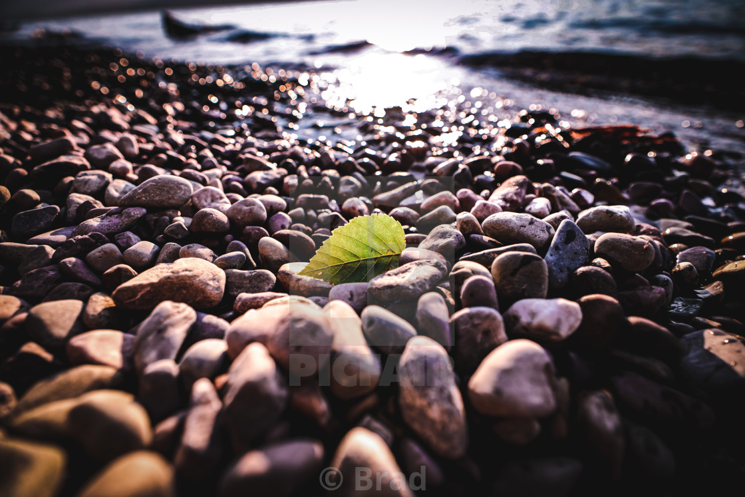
Q: Find the true width of the pebble at <432, 398>. Measure in cm.
A: 2.3 centimeters
Q: Can you tell how far the pebble at <432, 398> is from the camera? Measure in cm.
A: 14.9 centimeters
Q: How far does the pebble at <432, 398> extend at its longest? Measure in cm.
A: 4.6 centimeters
Q: Distance between the pebble at <432, 398> and the green leaf at <358, 250> please
Measure in cm.
A: 9.2 centimeters
